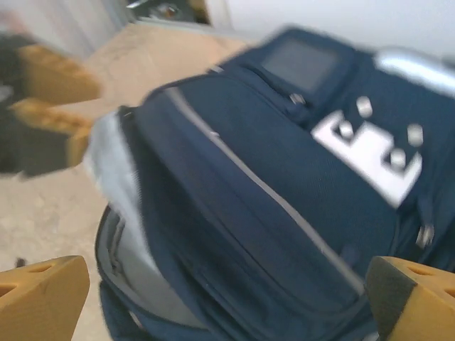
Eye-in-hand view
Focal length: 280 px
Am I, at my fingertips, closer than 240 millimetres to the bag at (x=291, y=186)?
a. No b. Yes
b

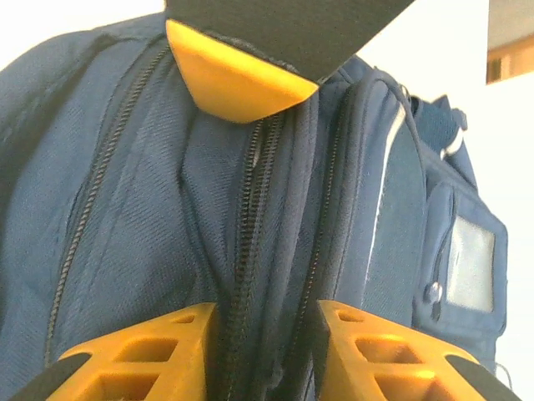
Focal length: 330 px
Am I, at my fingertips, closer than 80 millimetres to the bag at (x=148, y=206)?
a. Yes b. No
a

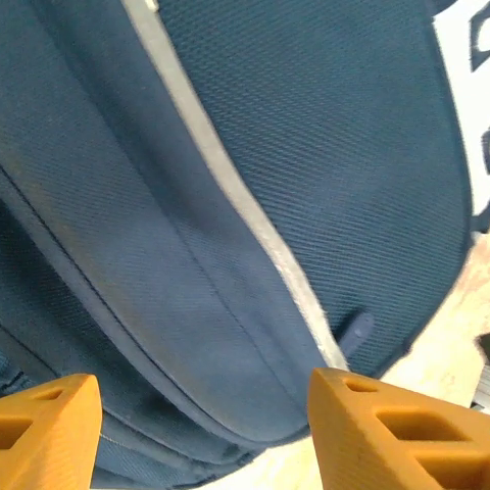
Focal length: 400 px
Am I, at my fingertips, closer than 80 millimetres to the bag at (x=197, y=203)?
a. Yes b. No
a

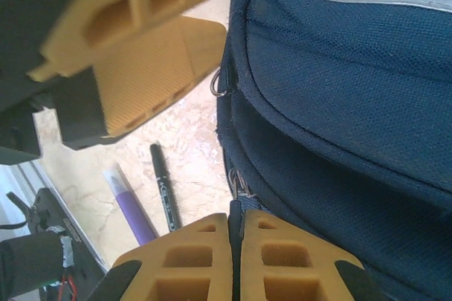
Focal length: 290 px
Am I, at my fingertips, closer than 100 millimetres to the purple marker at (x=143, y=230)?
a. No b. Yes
a

